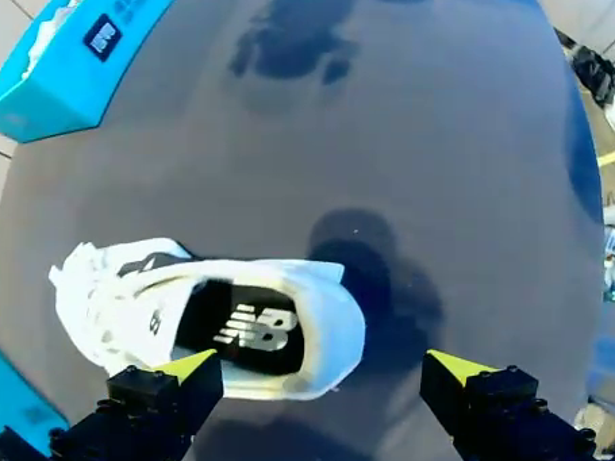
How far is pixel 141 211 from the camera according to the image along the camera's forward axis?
0.836 feet

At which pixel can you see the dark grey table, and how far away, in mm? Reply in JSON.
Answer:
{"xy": [434, 119], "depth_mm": 240}

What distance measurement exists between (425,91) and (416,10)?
0.154 metres

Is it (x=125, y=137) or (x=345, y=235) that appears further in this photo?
(x=125, y=137)

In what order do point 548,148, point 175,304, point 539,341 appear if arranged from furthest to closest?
point 548,148 > point 539,341 > point 175,304

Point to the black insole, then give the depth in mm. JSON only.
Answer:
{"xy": [219, 323], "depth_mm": 189}

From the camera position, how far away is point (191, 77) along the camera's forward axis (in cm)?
28.1

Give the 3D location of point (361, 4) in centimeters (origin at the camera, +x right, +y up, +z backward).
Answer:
(6.4, 29.4, -28.0)

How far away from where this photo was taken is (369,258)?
0.733 feet

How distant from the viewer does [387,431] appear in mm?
194

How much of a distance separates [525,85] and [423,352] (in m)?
0.327

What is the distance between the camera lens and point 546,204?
213mm

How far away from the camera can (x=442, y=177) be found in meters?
0.229

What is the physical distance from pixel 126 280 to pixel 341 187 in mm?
179

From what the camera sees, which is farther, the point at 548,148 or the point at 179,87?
the point at 179,87

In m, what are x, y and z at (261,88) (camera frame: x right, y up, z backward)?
(-0.048, 0.145, -0.265)

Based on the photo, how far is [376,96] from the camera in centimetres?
25.0

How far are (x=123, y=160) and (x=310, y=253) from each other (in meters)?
0.238

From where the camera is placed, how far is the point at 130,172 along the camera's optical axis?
26.6cm
